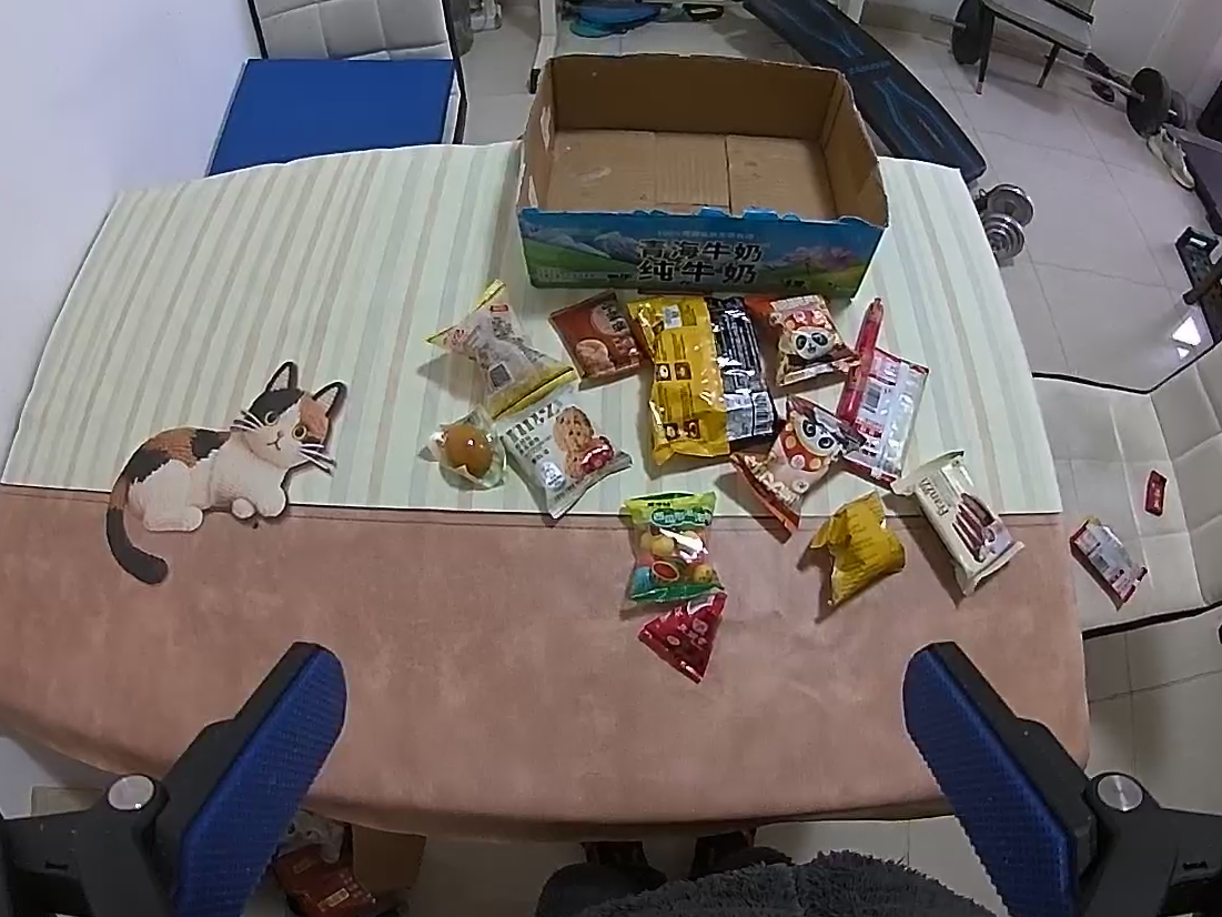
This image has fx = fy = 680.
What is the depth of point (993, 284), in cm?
59.5
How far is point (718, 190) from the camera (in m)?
0.634
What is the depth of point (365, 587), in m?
0.474
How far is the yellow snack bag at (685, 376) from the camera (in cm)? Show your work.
Physical size ≈ 5.2 cm
Edge pixels: (652, 381), (720, 371)
Size in pixels = sqrt((720 - 652)^2 + (381 - 371)^2) = 69 px
Depth = focal length * physical size / size in pixels = 680 * 5.2 / 69 = 51.2 cm
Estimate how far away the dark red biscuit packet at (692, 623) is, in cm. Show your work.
Physical size ≈ 5.8 cm
Edge pixels: (665, 662), (715, 592)
Size in pixels = sqrt((715 - 665)^2 + (662 - 592)^2) = 86 px
Depth = focal length * physical size / size in pixels = 680 * 5.8 / 86 = 45.9 cm
